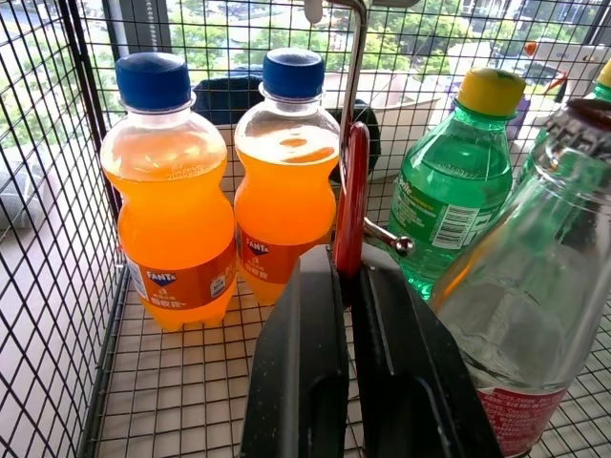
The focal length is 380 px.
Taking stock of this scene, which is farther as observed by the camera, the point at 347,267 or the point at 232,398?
the point at 232,398

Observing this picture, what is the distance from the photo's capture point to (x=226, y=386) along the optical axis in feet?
0.741

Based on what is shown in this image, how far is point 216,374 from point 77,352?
78 millimetres

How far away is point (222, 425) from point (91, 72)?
217mm

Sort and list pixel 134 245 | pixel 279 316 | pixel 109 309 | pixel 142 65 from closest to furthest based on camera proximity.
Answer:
1. pixel 279 316
2. pixel 142 65
3. pixel 134 245
4. pixel 109 309

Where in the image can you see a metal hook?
(355, 57)

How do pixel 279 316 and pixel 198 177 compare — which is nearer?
pixel 279 316

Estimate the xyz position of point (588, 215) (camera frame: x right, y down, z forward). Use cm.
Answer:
(7.3, -0.4, 9.6)

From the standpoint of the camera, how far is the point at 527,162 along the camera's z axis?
10.7cm

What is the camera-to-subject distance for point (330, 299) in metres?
0.071

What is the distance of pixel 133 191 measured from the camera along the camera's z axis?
18.2 cm

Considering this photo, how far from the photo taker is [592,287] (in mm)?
101

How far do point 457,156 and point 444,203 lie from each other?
0.087 feet

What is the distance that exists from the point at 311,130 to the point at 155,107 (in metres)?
0.078

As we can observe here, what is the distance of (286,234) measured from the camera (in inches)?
8.80

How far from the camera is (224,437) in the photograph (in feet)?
0.669

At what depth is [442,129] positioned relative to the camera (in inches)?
8.37

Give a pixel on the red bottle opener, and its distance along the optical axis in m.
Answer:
(351, 204), 0.079 m

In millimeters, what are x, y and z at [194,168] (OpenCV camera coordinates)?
(-53, -30, 181)
